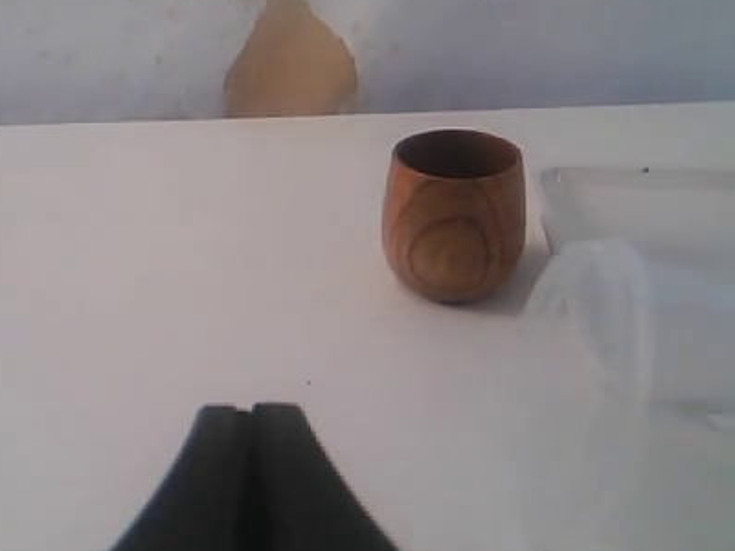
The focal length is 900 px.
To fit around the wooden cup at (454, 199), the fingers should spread 6.1 cm.
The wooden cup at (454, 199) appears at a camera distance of 38.6 cm.
